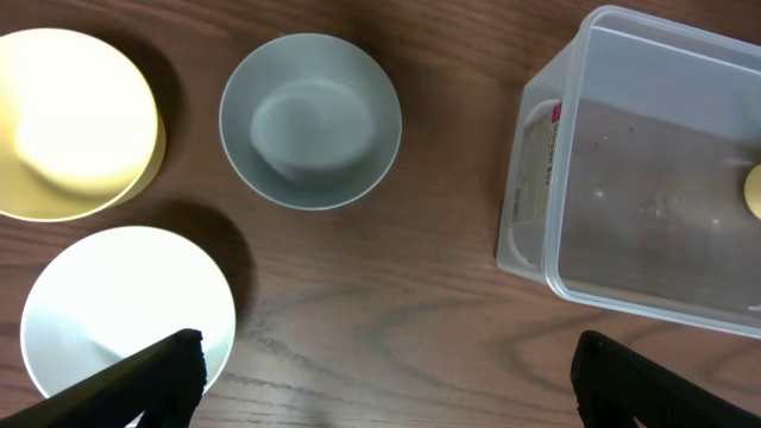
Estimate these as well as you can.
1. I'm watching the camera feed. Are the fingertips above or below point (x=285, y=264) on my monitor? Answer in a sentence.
The fingertips appear below point (x=285, y=264) in the image.
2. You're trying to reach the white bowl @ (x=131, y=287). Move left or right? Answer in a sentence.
In the photo, the white bowl @ (x=131, y=287) is found to the left of the gripper.
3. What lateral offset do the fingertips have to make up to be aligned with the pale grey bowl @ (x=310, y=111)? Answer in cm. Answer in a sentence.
With respect to the gripper tips, the lateral displacement of the pale grey bowl @ (x=310, y=111) is 5.6 cm to the left.
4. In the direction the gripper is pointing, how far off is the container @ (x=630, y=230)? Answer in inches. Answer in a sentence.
Along the tool axis, the container @ (x=630, y=230) sits beyond the tool tip by 8.9 in.
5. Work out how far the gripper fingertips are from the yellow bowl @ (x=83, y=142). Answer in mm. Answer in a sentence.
The straight-line distance between the gripper tips and the yellow bowl @ (x=83, y=142) is 294 mm.
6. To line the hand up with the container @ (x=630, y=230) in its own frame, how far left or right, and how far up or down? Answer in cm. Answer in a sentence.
To center the container @ (x=630, y=230) on the tool axis, the gripper moves 21.8 cm to the right and 8.8 cm down.
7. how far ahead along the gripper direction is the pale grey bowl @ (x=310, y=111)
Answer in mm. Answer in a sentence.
Depth-wise, along the approach, the pale grey bowl @ (x=310, y=111) lies in front of the fingers by 235 mm.
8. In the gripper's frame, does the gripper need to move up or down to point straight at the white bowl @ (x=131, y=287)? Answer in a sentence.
To aim directly at the white bowl @ (x=131, y=287), the end effector must shift, in its own frame, down.
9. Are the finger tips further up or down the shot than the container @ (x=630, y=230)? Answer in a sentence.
The finger tips are further down in the shot.
